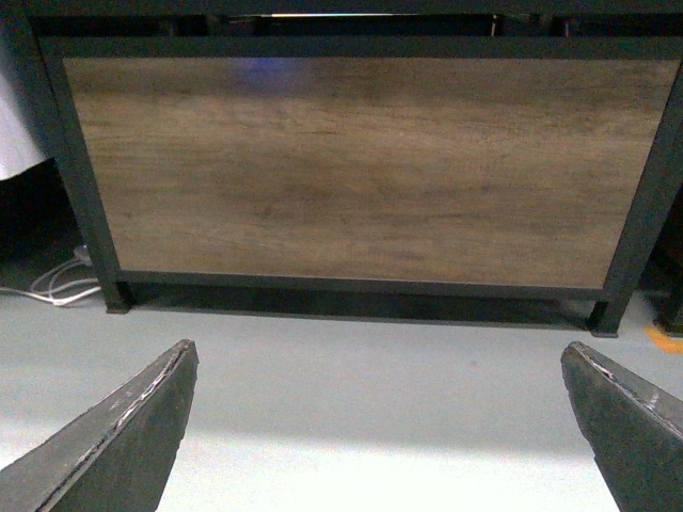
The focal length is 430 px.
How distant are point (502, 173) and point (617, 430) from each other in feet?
2.234

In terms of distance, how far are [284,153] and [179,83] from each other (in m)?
0.194

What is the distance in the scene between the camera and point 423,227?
767mm

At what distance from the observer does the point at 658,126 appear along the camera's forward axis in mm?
643

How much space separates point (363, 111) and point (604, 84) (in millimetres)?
361

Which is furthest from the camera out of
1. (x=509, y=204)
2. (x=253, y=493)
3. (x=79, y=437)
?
(x=509, y=204)

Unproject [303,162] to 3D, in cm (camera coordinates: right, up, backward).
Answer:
(-6.4, 16.7, -71.8)

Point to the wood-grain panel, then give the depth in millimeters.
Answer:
[363,160], 709 millimeters

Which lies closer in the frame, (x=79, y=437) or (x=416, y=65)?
(x=79, y=437)

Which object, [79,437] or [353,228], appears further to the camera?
[353,228]

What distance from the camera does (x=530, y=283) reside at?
2.631 ft

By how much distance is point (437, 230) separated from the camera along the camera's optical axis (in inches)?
30.28

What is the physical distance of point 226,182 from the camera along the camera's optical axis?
0.750m

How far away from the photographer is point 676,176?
682mm

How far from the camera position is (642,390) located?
79 millimetres

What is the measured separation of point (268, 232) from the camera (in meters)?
0.797

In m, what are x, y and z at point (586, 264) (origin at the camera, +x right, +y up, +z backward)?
(0.450, -0.005, -0.775)

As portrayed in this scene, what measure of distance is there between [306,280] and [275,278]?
0.203ft
